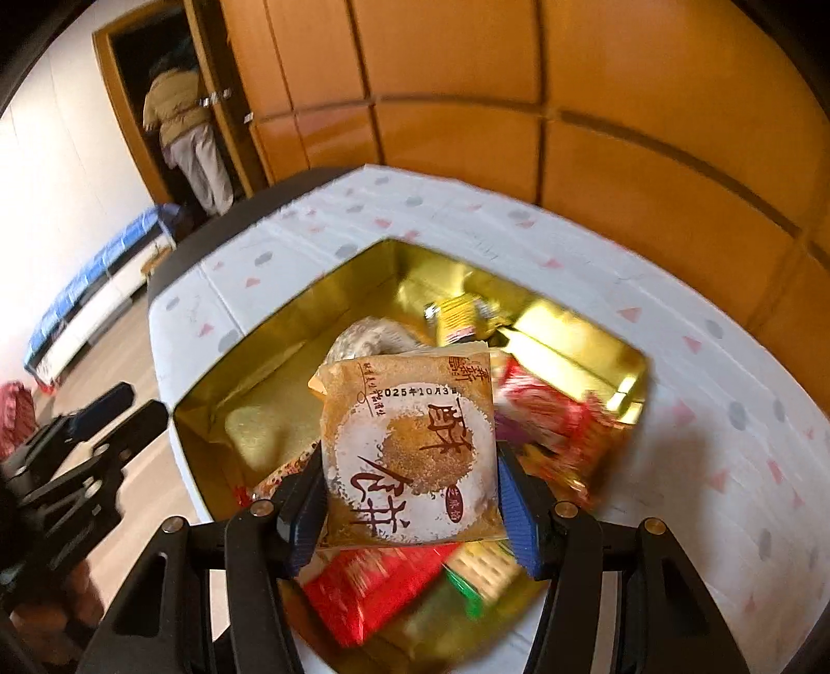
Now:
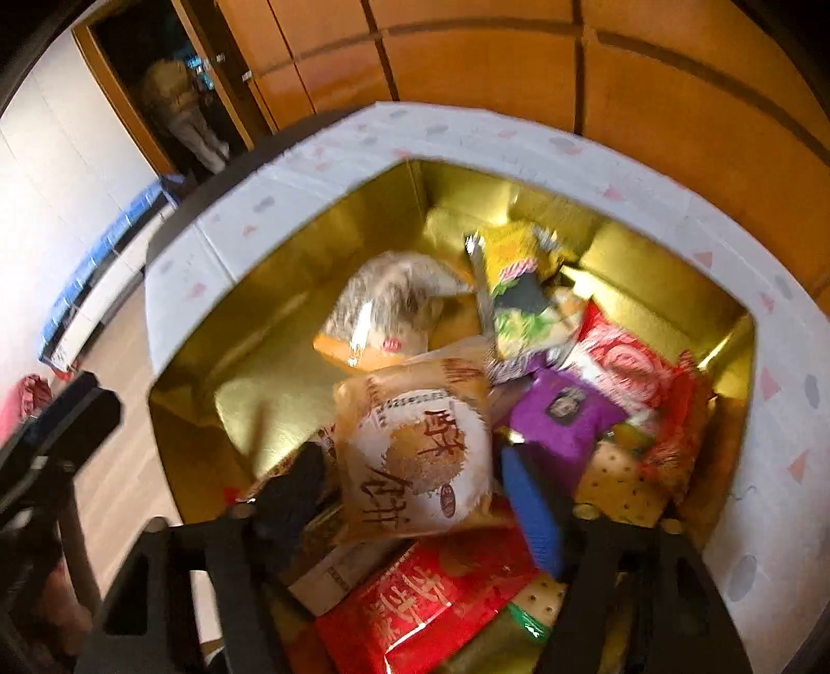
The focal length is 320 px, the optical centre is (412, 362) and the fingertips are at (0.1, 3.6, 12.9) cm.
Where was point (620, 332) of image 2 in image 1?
[533, 379]
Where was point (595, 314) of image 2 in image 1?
[515, 367]
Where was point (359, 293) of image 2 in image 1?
[344, 348]
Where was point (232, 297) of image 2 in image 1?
[244, 343]
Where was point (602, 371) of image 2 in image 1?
[517, 408]
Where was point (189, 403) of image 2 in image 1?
[204, 422]
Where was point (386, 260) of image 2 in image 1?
[364, 324]
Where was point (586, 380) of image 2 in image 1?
[504, 415]
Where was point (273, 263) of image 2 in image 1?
[277, 318]
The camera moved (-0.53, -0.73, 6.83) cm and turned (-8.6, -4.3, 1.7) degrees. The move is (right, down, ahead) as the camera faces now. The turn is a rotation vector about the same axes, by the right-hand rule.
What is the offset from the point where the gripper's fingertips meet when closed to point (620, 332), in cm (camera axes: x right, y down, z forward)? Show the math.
Same point in image 1: (533, 379)
Lens distortion: too large to triangulate
Estimated depth ≈ 13.9 cm
Right of the camera ≈ 10.7 cm
Down from the camera ≈ -1.6 cm
From the fingertips = (right, down, depth) − fingertips = (10.7, -1.6, 13.9) − (0.1, 3.6, 12.9) = (10.6, -5.2, 1.0) cm
Between the fingers? no
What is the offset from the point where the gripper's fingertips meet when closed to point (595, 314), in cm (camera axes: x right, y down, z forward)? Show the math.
Same point in image 1: (515, 367)
Lens distortion: too large to triangulate
Estimated depth ≈ 14.5 cm
Right of the camera ≈ 9.5 cm
Down from the camera ≈ -2.5 cm
From the fingertips = (right, down, depth) − fingertips = (9.5, -2.5, 14.5) − (0.1, 3.6, 12.9) = (9.4, -6.1, 1.6) cm
Between the fingers? no
